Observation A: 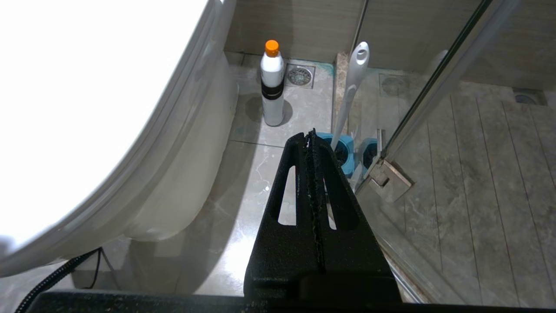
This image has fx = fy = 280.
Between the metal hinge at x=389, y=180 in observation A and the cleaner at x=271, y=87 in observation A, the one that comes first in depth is the metal hinge.
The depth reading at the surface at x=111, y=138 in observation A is 0.32 m.
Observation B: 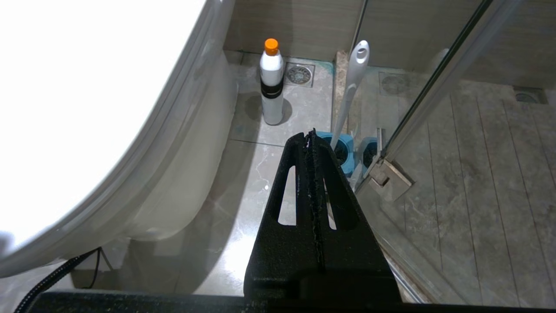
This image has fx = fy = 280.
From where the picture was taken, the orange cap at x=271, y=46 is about 0.62 m away.
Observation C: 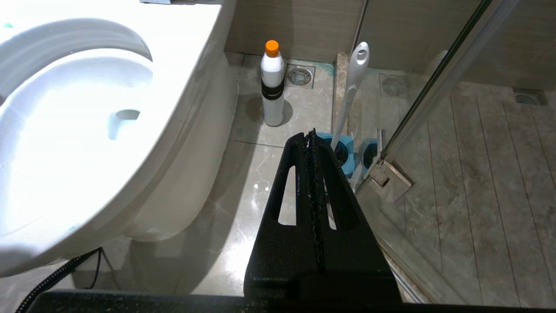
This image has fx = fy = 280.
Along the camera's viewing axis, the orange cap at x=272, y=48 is 0.63 m out.
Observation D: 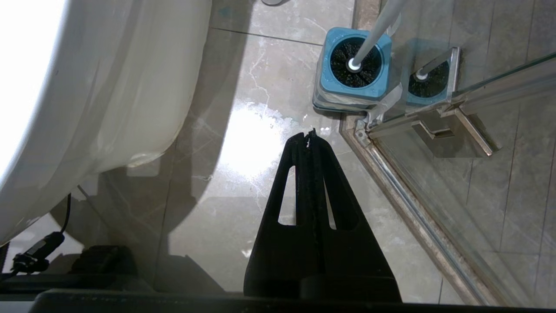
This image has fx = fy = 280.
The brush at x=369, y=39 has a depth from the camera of 0.35 m.
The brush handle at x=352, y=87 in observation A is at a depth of 0.42 m.
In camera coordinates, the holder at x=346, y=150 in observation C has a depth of 0.60 m.
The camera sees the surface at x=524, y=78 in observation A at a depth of 0.22 m.
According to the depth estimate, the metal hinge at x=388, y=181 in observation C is 0.44 m from the camera.
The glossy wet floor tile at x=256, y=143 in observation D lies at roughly 0.58 m from the camera.
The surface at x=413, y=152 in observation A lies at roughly 0.37 m from the camera.
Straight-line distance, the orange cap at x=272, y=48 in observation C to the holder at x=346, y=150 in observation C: 0.28 m.
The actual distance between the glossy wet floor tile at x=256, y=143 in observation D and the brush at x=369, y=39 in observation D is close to 0.30 m.
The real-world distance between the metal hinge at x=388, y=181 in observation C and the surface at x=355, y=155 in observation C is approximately 0.15 m.
